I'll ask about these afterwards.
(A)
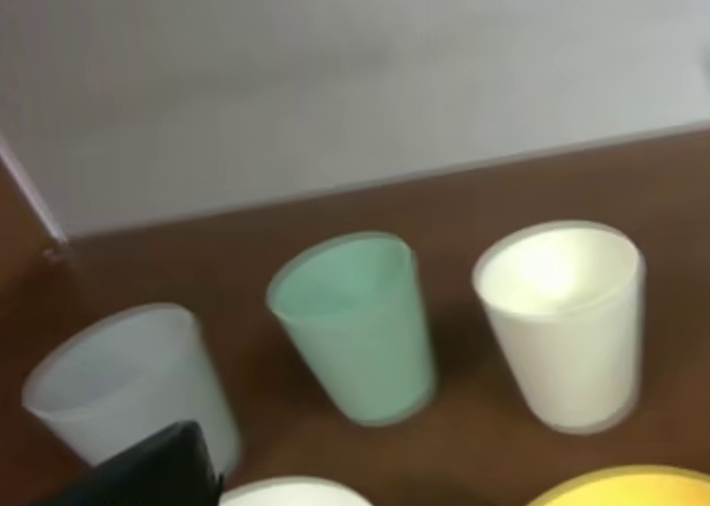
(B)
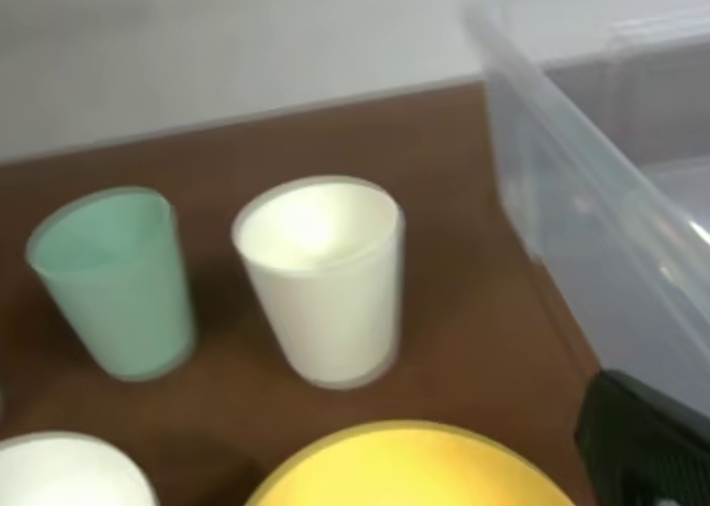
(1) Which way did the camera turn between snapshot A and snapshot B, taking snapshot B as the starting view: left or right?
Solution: left
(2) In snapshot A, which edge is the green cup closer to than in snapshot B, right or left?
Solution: right
